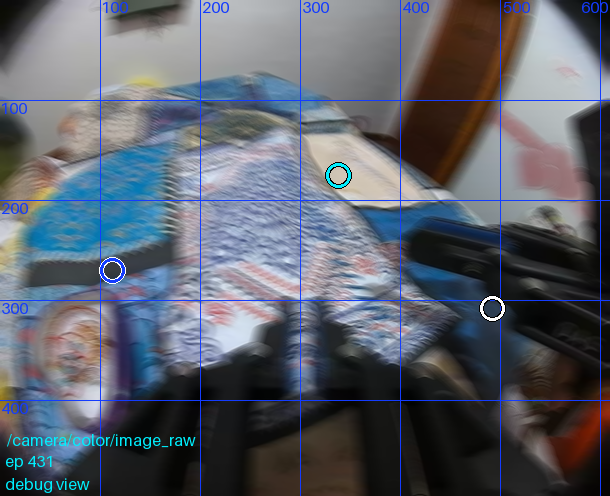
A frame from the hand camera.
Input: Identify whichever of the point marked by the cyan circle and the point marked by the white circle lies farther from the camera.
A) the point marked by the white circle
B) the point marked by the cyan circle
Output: B
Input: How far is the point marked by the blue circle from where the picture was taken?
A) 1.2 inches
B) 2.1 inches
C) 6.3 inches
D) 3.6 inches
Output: C
